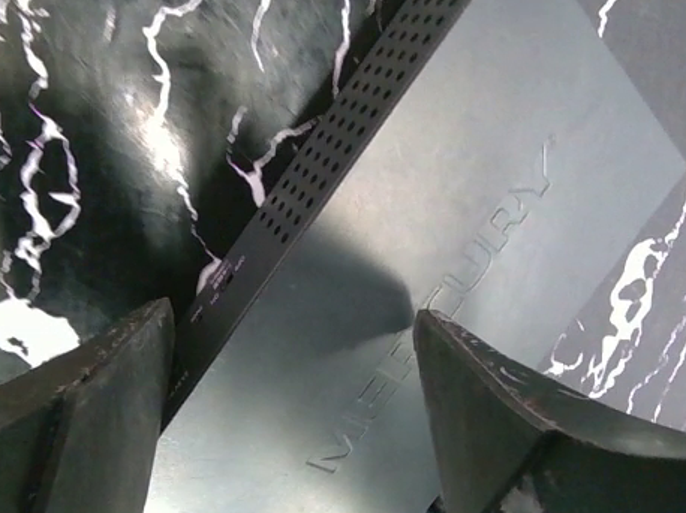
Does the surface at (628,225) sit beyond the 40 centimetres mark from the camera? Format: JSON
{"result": false}

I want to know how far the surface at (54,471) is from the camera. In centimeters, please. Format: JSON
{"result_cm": 7.3}

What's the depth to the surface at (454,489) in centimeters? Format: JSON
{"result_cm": 12.0}

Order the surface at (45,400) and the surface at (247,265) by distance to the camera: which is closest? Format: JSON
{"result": "surface at (45,400)"}

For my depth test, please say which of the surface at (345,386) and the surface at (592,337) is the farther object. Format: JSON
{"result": "surface at (592,337)"}

